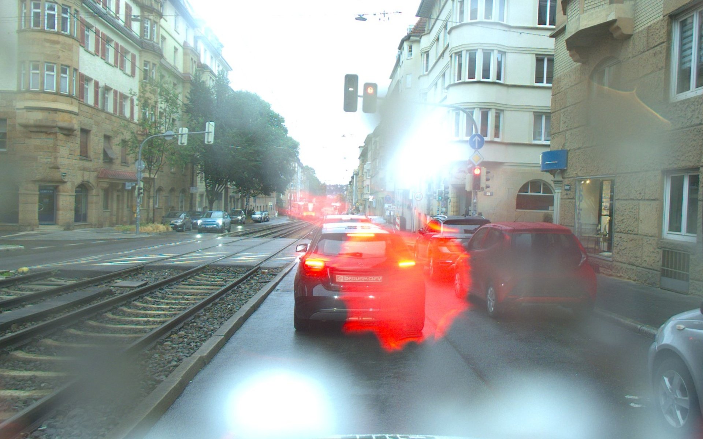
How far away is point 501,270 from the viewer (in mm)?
9085

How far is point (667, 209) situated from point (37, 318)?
479 inches

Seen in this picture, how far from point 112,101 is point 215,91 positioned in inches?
607

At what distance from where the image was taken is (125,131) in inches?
1738

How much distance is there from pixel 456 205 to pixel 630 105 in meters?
21.2

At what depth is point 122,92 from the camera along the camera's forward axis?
1700 inches

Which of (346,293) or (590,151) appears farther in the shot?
(590,151)

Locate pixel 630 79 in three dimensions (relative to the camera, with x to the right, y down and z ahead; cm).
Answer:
(661, -315, 1428)

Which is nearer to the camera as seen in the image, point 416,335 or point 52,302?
point 416,335

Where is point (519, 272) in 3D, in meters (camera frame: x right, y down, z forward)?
(2.48, 0.82, 9.04)

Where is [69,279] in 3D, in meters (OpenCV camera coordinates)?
(-6.73, 1.41, 13.82)

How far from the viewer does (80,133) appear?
36.5 metres

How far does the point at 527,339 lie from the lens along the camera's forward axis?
29.7ft

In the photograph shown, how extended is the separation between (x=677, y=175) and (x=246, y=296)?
30.9 feet

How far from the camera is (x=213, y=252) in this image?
69.9 feet

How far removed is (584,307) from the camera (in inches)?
365

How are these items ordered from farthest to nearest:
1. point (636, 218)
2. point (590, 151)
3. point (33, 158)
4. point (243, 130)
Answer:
point (243, 130) → point (33, 158) → point (590, 151) → point (636, 218)

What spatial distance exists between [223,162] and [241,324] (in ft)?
158

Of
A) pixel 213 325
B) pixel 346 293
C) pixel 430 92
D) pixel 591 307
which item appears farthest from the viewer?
pixel 430 92

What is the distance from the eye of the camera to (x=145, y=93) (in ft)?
130

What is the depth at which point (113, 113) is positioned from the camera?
41.8m

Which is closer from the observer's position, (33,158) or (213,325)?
(213,325)

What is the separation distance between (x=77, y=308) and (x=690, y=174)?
11.8 meters
